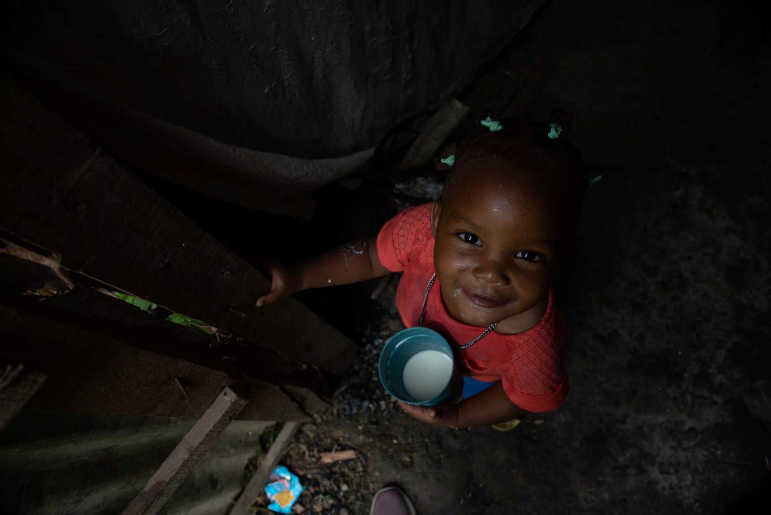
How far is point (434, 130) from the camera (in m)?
0.903
